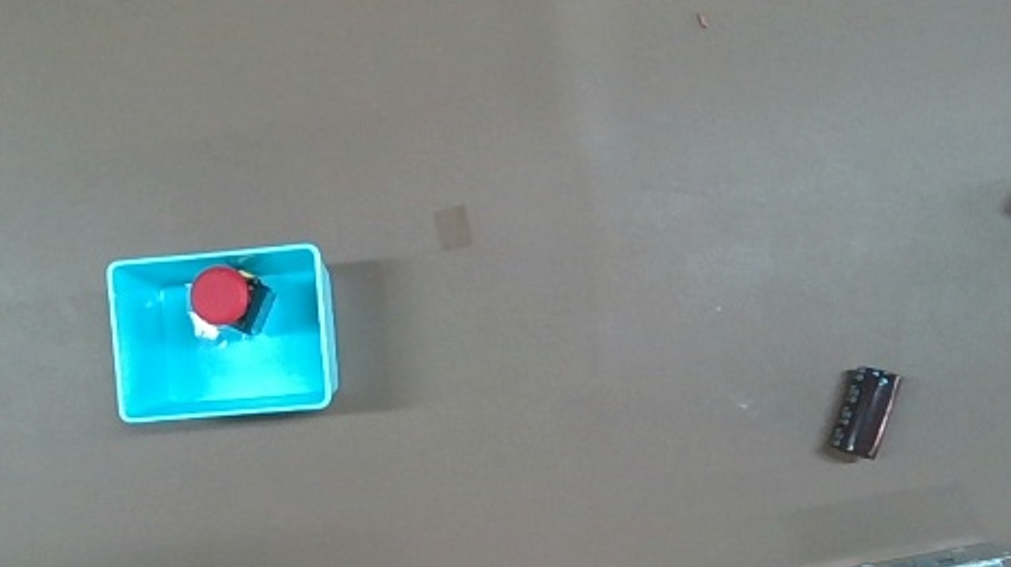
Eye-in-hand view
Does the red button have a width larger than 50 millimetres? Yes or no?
no
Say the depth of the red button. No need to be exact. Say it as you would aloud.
five hundred forty-two millimetres
